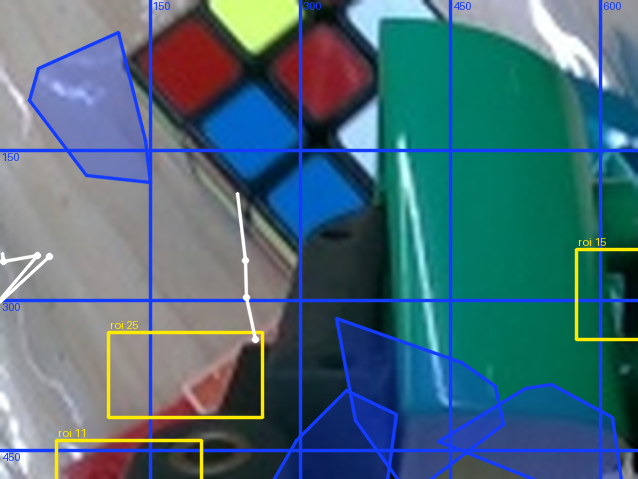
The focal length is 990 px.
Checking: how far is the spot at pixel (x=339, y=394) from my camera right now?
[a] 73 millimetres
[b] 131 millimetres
[a]
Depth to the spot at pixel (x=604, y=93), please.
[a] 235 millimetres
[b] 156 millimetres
[a]
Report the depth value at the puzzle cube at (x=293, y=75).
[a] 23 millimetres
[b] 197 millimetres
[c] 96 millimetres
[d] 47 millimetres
[b]
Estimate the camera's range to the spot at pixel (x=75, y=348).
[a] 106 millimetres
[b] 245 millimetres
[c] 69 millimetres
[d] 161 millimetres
[b]
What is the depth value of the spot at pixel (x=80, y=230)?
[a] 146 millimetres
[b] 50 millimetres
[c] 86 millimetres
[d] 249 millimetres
[d]
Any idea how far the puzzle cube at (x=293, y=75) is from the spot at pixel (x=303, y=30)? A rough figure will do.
10 millimetres
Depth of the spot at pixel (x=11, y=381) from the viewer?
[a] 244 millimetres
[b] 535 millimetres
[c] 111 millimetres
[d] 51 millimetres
[a]
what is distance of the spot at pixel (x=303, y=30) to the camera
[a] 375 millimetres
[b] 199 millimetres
[b]
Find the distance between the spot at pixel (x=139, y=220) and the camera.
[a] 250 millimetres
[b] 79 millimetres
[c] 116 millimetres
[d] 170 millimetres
[a]
